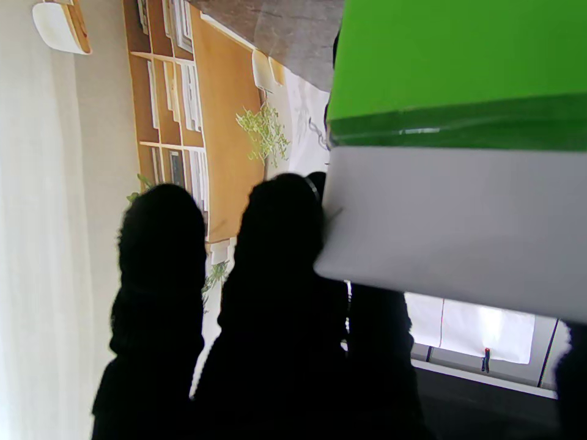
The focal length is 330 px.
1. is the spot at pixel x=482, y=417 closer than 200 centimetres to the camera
no
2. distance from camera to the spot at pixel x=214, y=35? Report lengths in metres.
0.548 metres
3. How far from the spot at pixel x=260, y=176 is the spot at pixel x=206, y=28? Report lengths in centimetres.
25.2 centimetres
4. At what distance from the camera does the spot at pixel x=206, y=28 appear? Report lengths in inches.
21.1 inches
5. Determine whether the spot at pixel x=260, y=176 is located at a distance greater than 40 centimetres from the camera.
yes
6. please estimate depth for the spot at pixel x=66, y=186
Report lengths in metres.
0.341 metres
